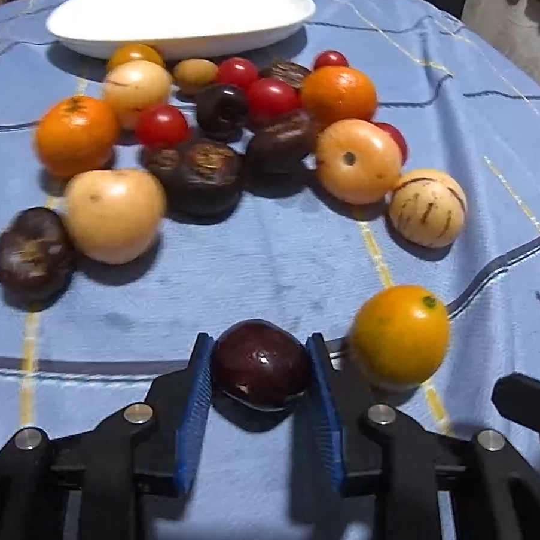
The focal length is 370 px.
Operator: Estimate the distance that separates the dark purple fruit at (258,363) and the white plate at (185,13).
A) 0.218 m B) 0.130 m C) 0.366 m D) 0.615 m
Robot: C) 0.366 m
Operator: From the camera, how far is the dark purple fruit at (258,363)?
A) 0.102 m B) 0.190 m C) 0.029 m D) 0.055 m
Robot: A) 0.102 m
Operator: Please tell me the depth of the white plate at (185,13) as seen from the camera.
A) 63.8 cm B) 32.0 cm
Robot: B) 32.0 cm
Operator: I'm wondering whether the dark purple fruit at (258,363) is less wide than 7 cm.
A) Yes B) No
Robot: A) Yes
